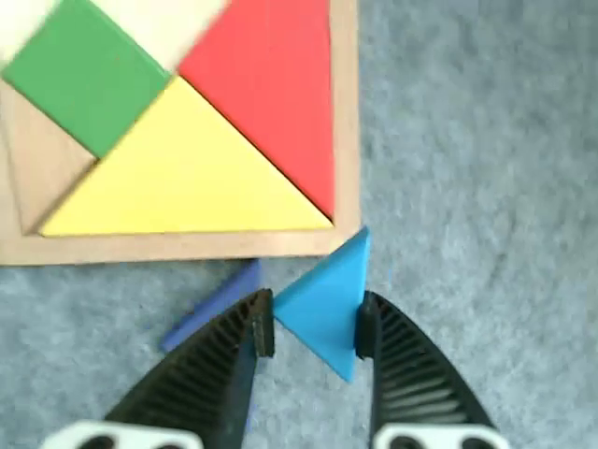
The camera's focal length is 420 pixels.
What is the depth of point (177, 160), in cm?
13.6
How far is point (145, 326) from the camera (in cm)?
15.4
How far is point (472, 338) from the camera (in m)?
0.177
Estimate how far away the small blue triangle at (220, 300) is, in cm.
14.8
